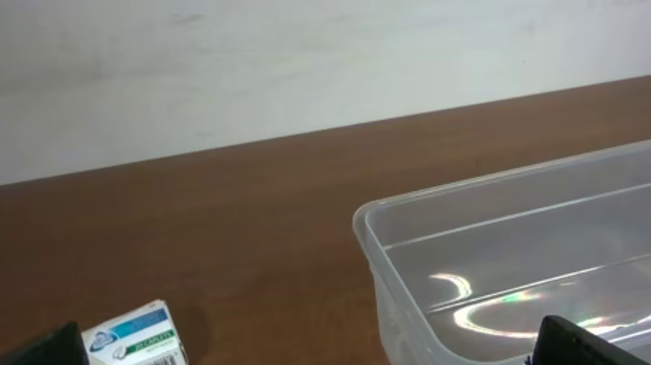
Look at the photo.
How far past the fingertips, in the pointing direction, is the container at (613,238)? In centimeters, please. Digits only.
21.3
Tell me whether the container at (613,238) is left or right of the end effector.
right
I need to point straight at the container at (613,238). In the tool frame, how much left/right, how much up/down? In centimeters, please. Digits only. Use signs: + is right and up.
(21.8, -11.3)
